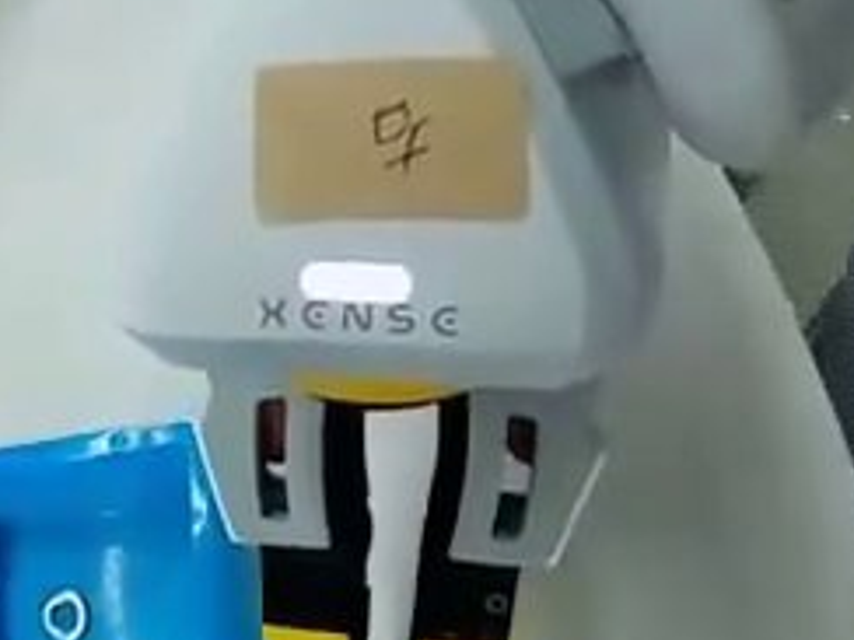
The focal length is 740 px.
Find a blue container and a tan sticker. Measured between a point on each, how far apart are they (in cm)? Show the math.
Blue container: at (71, 599), depth ≈ 24.2 cm
Tan sticker: at (358, 138), depth ≈ 6.6 cm
Gap across the image ≈ 15.0 cm
Depth gap = 24.2 − 6.6 = 17.6 cm
Straight-line distance = √(gap across the image² + depth gap²) = √(15.0² + 17.6²) = 23.1 cm
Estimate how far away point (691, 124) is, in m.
0.066
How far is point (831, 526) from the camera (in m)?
0.234
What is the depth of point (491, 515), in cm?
15.0
